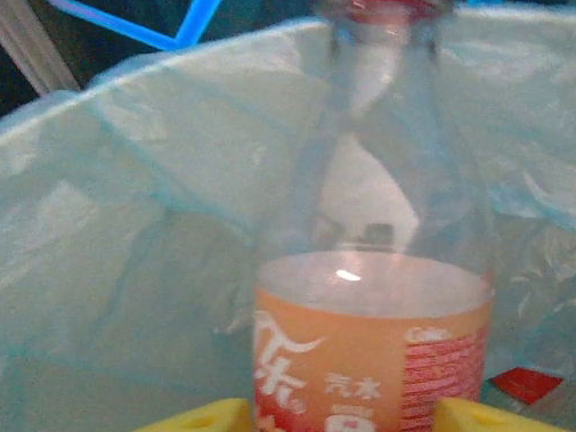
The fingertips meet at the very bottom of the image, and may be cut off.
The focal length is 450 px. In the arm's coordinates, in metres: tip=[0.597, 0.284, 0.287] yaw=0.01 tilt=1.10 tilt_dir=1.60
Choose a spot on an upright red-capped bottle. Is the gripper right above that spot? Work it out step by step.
Upright red-capped bottle: at (373, 341)
Going straight down, the gripper lands at: (341, 419)
Gap right in the picture ≈ 0.007 m
Gap up in the picture ≈ 0.012 m
Picture right, in the arm's axes = (cos(yaw), sin(yaw)) = (cos(0.01), sin(0.01)) = (1.000, 0.010)
Picture up, in the arm's axes = (-sin(yaw), cos(yaw)) = (-0.010, 1.000)
Move = gap right · picture right + gap up · picture up = 0.007 · (1.000, 0.010) + 0.012 · (-0.010, 1.000) = (0.007, 0.012) m
New position = tip + move = (0.597, 0.284) + (0.007, 0.012) = (0.604, 0.296) m
Length of the move = √(0.007² + 0.012²) = 0.014 m
Lined up (within 0.02 m)? 0.014 < 0.02, so yes
